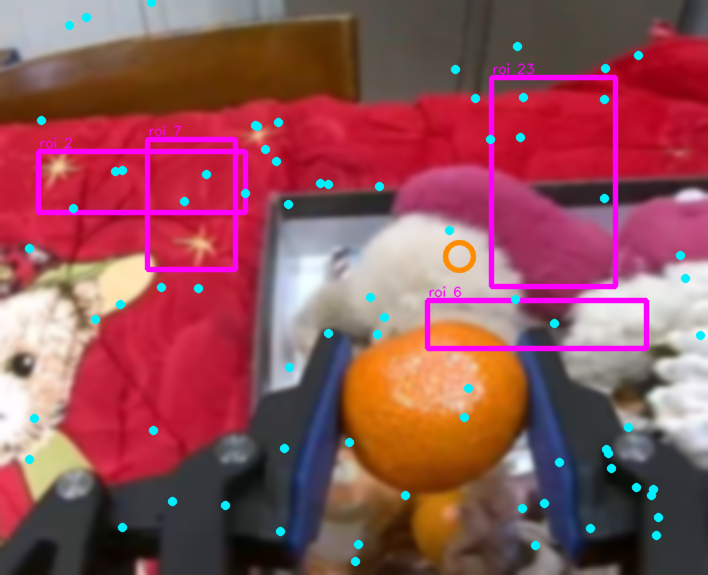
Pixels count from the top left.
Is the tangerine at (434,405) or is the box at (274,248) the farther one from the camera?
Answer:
the box
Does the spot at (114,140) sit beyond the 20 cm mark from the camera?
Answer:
yes
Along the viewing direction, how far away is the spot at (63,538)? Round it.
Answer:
6 cm
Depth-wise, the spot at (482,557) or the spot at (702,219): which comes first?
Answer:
the spot at (482,557)
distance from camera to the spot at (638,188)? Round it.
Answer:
23 cm
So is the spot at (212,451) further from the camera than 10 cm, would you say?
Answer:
no
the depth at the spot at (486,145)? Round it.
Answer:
31 cm
